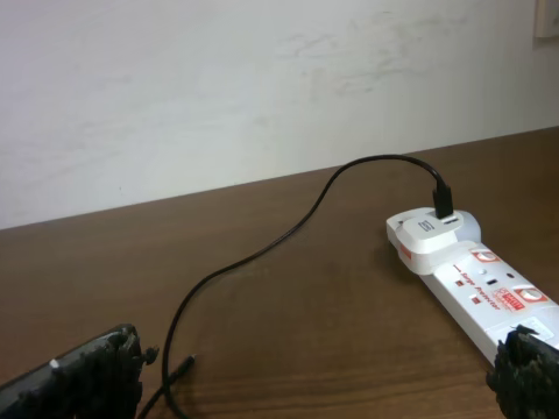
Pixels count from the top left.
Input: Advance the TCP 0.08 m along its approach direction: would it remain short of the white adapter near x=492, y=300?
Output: yep
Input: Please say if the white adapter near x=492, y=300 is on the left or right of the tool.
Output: right
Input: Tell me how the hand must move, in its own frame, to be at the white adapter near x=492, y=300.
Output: right by 0.127 m, down by 0.113 m and forward by 0.162 m
